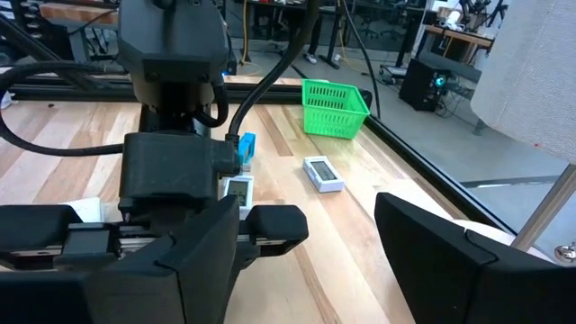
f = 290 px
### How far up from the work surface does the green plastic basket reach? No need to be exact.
The green plastic basket rises 2 inches from the work surface.

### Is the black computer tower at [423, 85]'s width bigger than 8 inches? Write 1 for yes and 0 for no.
1

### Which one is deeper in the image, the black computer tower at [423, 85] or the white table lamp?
Out of the white table lamp and the black computer tower at [423, 85], the one further from the camera is the black computer tower.

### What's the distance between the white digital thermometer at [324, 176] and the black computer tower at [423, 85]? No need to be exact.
The 3D distance between the white digital thermometer at [324, 176] and the black computer tower at [423, 85] comes to 125 inches.

